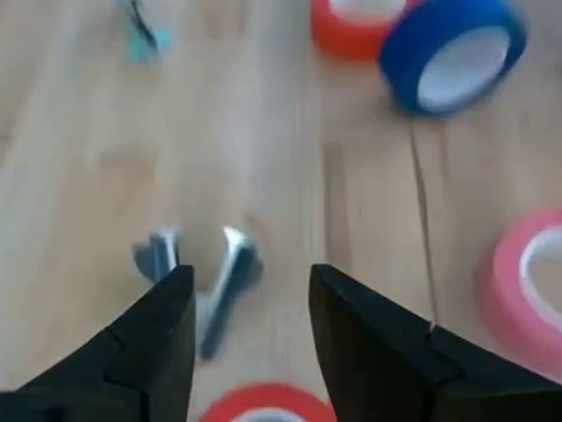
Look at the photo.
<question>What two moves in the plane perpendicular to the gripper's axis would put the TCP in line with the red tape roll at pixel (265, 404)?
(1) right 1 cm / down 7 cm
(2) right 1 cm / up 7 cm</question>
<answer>1</answer>
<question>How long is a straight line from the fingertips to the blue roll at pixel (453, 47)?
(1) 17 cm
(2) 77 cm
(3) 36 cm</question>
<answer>1</answer>
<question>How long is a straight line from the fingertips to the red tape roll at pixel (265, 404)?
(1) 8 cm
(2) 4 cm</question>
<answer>1</answer>
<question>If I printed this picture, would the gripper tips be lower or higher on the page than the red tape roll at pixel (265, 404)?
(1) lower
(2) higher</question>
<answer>2</answer>
